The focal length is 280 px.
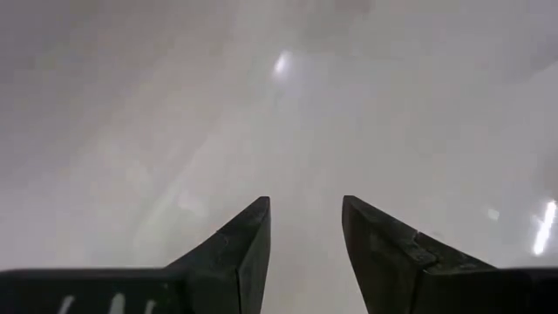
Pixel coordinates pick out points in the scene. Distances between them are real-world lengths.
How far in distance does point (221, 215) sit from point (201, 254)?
163 mm

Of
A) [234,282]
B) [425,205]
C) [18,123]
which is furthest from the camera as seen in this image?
[425,205]

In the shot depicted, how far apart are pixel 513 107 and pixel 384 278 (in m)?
0.357

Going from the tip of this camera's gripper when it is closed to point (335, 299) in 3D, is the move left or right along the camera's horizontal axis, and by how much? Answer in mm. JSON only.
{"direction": "right", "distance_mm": 33}

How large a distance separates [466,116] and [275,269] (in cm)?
25.6

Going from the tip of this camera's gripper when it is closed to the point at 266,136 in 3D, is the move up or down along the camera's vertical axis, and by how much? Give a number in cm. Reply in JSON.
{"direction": "up", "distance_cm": 3.9}

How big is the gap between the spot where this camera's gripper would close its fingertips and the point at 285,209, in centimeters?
12.6

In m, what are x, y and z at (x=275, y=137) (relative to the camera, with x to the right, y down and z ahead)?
(-0.005, -0.020, 0.249)

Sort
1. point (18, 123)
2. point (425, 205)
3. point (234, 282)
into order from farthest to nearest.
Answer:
point (425, 205), point (18, 123), point (234, 282)

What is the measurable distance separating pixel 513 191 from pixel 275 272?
260mm

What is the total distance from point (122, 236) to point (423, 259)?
20.7cm

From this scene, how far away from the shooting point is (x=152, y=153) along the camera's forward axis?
0.223m

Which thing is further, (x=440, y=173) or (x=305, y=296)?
(x=440, y=173)

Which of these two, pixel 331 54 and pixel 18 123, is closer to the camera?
pixel 18 123

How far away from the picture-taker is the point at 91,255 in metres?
0.196

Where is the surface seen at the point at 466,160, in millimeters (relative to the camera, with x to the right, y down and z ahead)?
(189, 0, 286)

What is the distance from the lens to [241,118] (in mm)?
247

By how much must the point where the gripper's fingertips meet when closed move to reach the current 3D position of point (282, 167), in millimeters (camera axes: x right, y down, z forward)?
(-9, -13, 133)

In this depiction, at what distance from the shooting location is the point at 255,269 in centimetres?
7.6

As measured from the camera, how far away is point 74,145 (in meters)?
0.212

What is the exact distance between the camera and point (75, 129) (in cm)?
21.5

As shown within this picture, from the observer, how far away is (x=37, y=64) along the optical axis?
222 mm

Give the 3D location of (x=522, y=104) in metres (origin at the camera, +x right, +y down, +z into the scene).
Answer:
(0.279, -0.064, 0.323)

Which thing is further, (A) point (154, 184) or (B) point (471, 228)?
(B) point (471, 228)

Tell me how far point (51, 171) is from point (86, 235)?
2.15 inches

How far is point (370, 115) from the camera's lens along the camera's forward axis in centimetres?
27.6

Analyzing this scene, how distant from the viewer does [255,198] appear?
0.231 m
